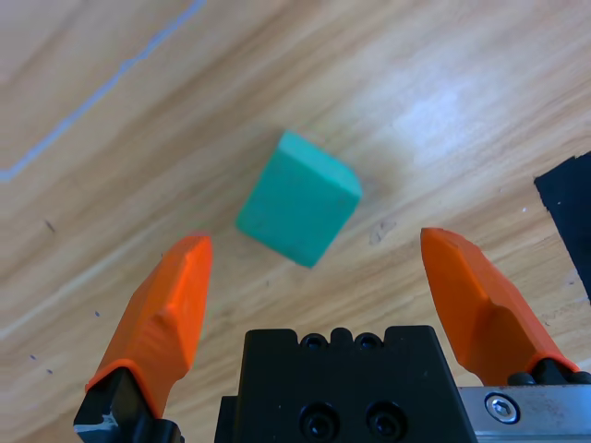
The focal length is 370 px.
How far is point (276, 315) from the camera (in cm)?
22.2
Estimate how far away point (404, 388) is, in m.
0.066
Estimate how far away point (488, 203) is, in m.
0.184
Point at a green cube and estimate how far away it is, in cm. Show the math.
Position in the image: (299, 198)
Opposite edges: (259, 178), (343, 225)
Apparent size = sqrt((343 - 259)^2 + (225 - 178)^2) = 96 px
True size ≈ 3.9 cm
Depth = focal length * true size / apparent size = 370 * 3.9 / 96 = 15.0 cm
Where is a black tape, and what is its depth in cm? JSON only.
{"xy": [567, 211], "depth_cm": 18.3}
